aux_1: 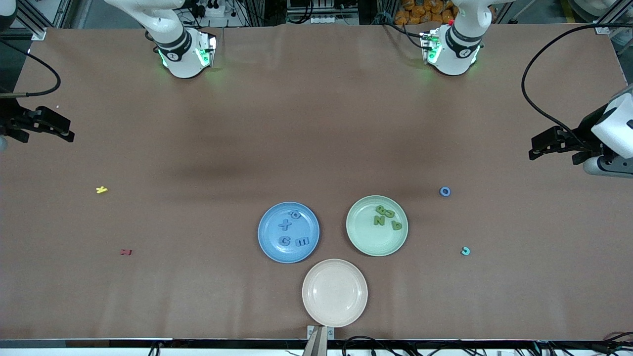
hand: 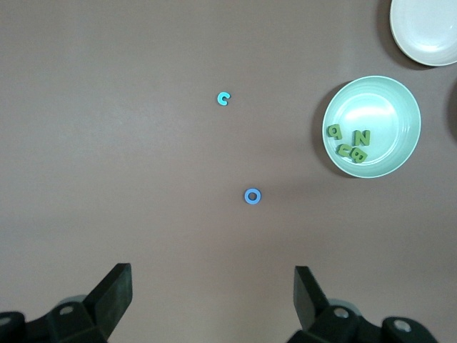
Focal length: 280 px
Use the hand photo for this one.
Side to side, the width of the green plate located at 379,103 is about 7.7 inches.
